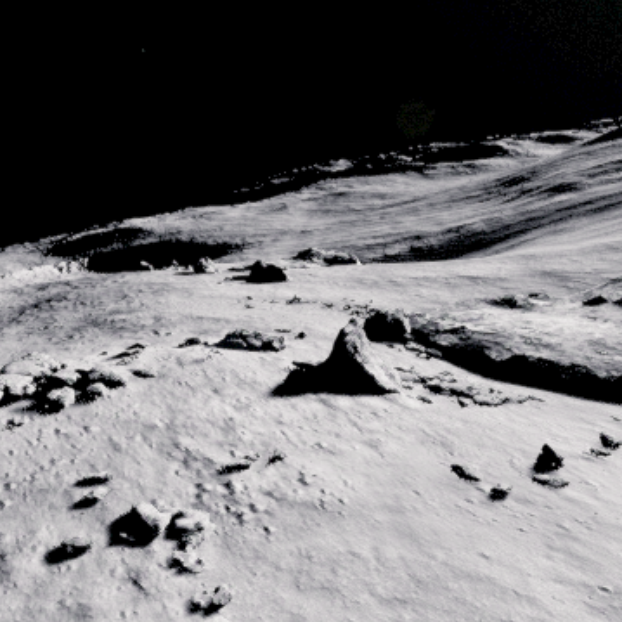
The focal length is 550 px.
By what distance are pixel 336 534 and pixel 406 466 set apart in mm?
4248

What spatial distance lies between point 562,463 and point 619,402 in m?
11.9

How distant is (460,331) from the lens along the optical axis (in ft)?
126

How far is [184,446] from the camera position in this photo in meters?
18.6

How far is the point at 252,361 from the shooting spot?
2716 centimetres

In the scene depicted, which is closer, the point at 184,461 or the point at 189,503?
the point at 189,503

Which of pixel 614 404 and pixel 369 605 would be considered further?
pixel 614 404

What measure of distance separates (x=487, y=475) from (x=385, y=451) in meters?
3.27

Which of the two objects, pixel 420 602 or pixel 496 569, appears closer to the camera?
pixel 420 602

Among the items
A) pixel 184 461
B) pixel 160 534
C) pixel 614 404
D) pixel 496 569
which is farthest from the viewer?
pixel 614 404

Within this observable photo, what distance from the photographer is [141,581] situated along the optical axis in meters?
13.0

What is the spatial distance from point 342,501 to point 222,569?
3917 millimetres

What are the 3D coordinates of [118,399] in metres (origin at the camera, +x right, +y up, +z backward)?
(-7.09, -3.11, -21.76)

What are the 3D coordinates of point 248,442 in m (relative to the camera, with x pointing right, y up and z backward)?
(-2.00, -4.16, -19.24)

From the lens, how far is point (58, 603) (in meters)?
12.4

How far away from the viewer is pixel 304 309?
1993 inches

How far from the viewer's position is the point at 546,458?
19.2 m

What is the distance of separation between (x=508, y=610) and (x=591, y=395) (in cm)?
1993

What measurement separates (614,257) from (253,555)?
71.7 m

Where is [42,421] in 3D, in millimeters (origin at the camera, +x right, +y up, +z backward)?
(-8681, -3433, -19267)

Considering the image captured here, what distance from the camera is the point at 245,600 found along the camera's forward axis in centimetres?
1263

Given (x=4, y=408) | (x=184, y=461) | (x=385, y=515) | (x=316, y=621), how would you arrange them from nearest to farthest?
(x=316, y=621)
(x=385, y=515)
(x=184, y=461)
(x=4, y=408)

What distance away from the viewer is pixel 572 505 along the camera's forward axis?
16.6 m
